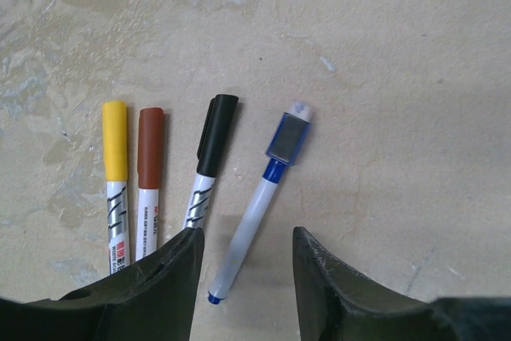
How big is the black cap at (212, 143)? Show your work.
True span ≈ 4.1 cm
Edges: (203, 175), (226, 94)
Span in the image = √((226 - 203)² + (175 - 94)²) = 84 px
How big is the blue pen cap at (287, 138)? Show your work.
True span ≈ 3.2 cm
Edges: (278, 160), (304, 103)
Span in the image = √((304 - 278)² + (160 - 103)²) = 63 px
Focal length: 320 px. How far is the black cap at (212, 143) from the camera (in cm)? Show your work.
Distance from the camera = focal length × true span / span in the image = 320 × 4.1 / 84 = 15.6 cm
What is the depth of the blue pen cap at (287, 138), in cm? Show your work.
Distance from the camera = focal length × true span / span in the image = 320 × 3.2 / 63 = 16.3 cm
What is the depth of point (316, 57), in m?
0.158
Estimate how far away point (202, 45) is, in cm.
16.6
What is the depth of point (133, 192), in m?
0.176
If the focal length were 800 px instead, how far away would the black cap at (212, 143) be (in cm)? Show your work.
Distance from the camera = focal length × true span / span in the image = 800 × 4.1 / 84 = 39.0 cm
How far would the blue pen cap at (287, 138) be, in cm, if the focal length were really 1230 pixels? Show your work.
Distance from the camera = focal length × true span / span in the image = 1230 × 3.2 / 63 = 62.5 cm
